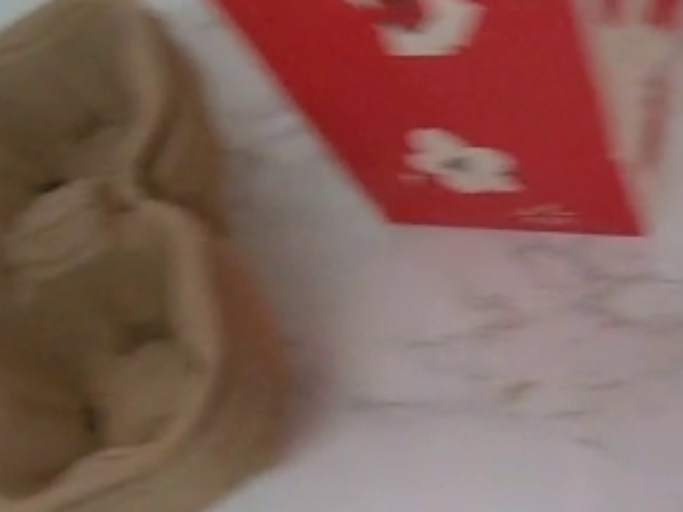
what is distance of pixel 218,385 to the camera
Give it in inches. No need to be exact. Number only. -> 12
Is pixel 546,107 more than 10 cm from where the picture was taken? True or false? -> true
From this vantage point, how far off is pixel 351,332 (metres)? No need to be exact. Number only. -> 0.37
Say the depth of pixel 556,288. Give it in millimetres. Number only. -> 342
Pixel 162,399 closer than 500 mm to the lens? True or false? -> true
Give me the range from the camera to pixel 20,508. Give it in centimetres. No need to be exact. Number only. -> 30
